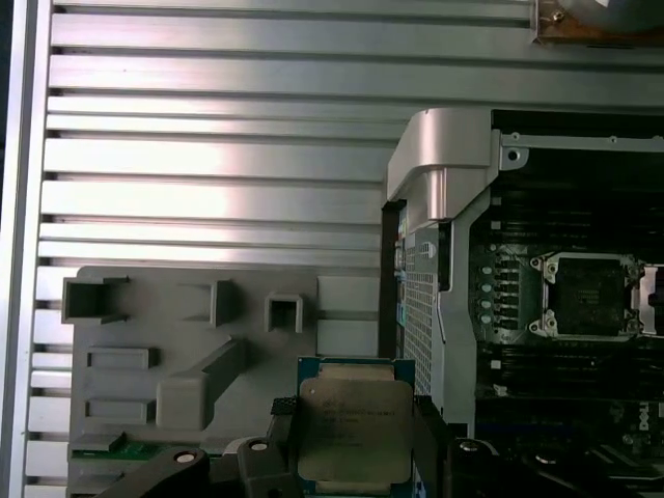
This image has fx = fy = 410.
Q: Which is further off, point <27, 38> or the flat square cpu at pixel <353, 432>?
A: point <27, 38>
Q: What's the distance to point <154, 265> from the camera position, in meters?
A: ~0.377 meters
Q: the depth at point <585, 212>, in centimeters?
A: ~35.3 centimeters
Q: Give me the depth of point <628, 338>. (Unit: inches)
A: ~13.7 inches
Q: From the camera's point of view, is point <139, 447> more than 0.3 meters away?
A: yes
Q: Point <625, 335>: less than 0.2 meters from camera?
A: no
